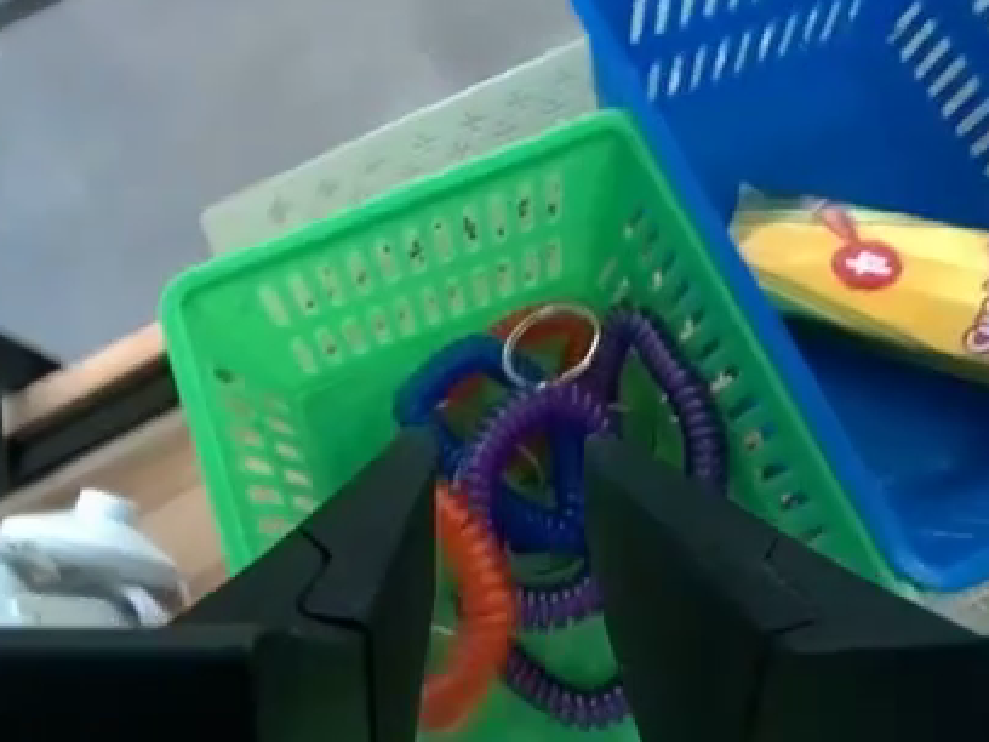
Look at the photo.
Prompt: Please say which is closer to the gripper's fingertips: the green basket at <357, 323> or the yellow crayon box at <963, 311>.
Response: green basket

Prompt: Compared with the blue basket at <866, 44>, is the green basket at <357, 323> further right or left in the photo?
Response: left

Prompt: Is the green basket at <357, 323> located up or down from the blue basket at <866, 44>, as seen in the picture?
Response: down

